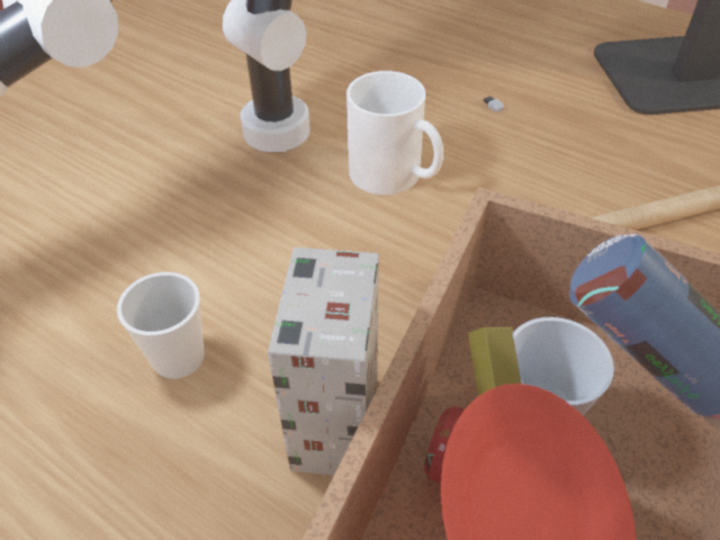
- How far off is the block at pixel 494,358 from the cup at pixel 564,360? Use a full sentence.
- Measured in 3D, the distance from the cup at pixel 564,360 to the block at pixel 494,358 is 0.103 m.
- How much is the distance from the box at pixel 325,353 to the spot at pixel 95,267? Use a full sentence.
- The real-world distance between the box at pixel 325,353 and the spot at pixel 95,267 is approximately 0.382 m.
- Is the distance from the camera to the spot at pixel 674,300 smaller than the distance from the camera to the block at pixel 494,358? (yes/no)
- yes
- Can you see whether the box at pixel 325,353 or the cup at pixel 564,360 is farther from the camera? Use a full sentence.
- Of the box at pixel 325,353 and the cup at pixel 564,360, the one sitting further away is the cup.
- How much is the distance from the spot at pixel 713,104 to the spot at pixel 666,93? Use a full sentence.
- The spot at pixel 713,104 and the spot at pixel 666,93 sit about 0.059 m from each other.
